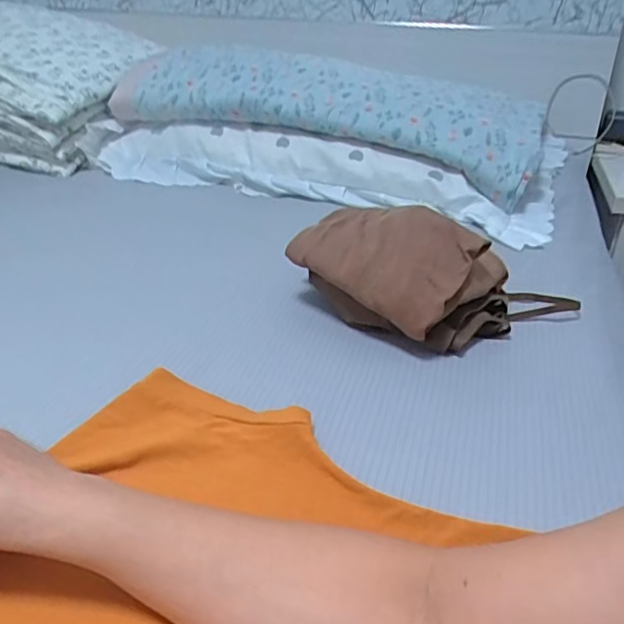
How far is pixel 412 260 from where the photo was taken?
524mm

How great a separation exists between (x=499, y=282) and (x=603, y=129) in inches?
28.74

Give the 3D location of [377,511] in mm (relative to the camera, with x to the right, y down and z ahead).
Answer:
(45, 136, 387)

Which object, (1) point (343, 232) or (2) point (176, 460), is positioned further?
(1) point (343, 232)

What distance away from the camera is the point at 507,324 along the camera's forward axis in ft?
1.87

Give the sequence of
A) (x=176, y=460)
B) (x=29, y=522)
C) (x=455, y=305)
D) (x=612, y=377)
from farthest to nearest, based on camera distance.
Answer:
(x=612, y=377)
(x=455, y=305)
(x=176, y=460)
(x=29, y=522)

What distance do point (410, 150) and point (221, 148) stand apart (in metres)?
0.30

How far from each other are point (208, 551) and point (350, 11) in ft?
3.60

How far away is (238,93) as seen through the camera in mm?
868

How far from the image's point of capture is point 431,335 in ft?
1.73

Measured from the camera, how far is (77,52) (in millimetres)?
965

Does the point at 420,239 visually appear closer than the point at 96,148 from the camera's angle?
Yes

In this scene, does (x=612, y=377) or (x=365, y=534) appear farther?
(x=612, y=377)

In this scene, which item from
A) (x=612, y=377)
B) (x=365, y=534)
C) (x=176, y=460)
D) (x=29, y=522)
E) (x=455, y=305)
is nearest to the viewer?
(x=29, y=522)

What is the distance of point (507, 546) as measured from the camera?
0.29 meters

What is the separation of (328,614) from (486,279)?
1.217 ft

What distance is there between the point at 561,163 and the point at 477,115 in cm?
23.7

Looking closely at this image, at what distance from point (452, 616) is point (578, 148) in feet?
3.59

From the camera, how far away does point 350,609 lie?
283 mm

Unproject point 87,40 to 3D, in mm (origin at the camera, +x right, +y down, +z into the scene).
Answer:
(-403, -488, 1015)

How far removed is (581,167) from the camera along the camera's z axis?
1.09m

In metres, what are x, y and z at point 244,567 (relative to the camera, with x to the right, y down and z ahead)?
(-0.035, 0.131, 0.292)

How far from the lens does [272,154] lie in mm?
885
